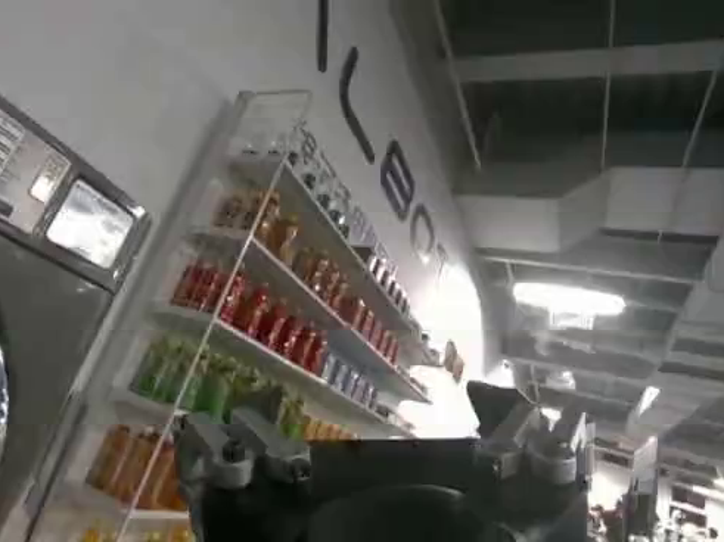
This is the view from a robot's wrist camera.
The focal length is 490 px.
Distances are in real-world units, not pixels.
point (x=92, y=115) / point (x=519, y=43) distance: 343 centimetres
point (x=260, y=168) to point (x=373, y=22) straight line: 180 centimetres
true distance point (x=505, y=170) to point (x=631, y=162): 116 centimetres
